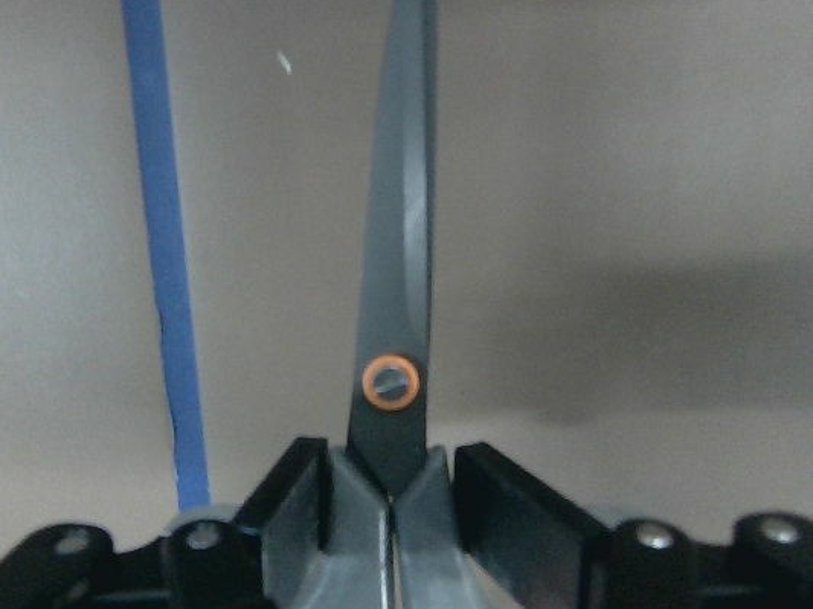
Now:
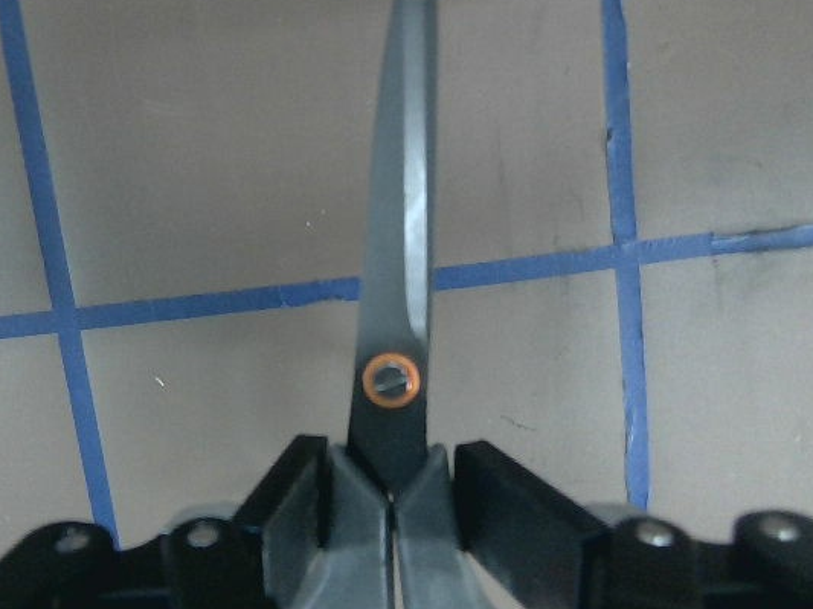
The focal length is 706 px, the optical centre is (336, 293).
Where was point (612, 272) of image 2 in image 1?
out of view
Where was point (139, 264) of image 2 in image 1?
out of view
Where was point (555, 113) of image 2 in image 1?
out of view
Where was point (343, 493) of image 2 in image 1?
moved
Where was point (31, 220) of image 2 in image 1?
out of view
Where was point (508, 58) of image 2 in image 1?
out of view
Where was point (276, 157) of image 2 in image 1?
out of view
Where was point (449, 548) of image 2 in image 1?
moved
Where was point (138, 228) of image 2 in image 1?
out of view
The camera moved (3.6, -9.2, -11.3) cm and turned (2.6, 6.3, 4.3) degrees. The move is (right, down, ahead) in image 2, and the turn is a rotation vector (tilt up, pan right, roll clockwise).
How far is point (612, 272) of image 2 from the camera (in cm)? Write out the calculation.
Same point in image 1: out of view, so can't triangulate
Estimated depth ≈ 29.1 cm
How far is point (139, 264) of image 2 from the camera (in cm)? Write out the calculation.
Same point in image 1: out of view, so can't triangulate
Estimated depth ≈ 28.7 cm
